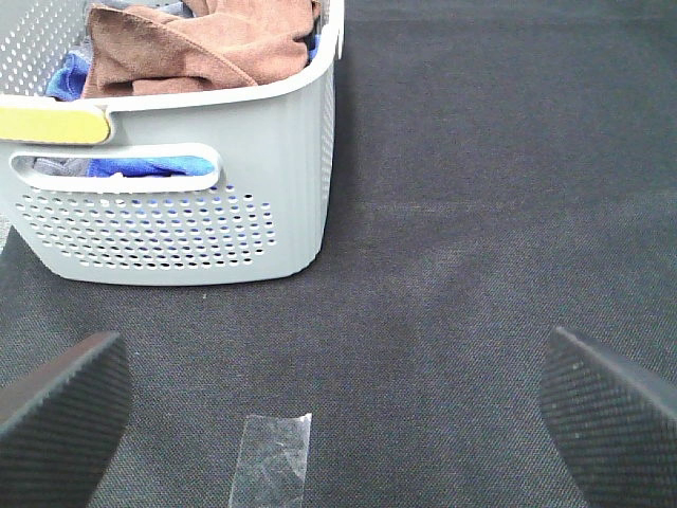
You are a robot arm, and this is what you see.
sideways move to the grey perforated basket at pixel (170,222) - 10.8 cm to the left
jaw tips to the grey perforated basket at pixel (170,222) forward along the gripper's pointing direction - 23.2 cm
